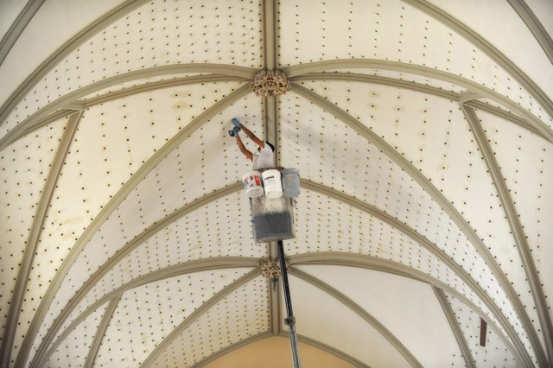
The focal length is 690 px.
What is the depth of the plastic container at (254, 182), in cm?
800.0
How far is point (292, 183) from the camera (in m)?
7.793
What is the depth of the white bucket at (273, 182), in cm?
771.9
